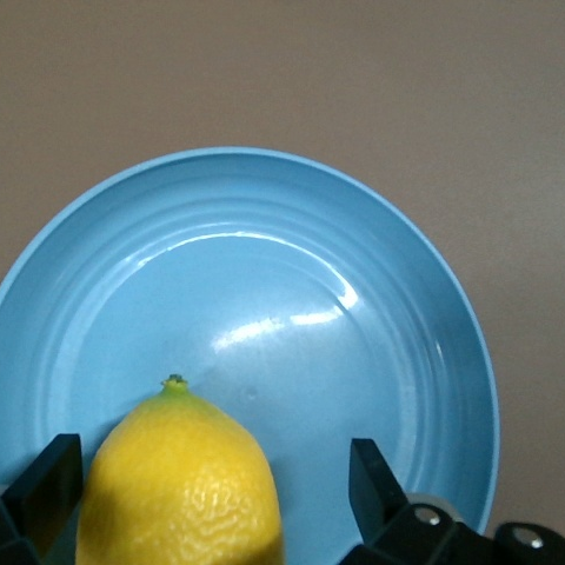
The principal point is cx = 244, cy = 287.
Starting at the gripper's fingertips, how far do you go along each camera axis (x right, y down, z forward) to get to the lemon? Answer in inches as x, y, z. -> (-0.3, -0.4, -1.7)
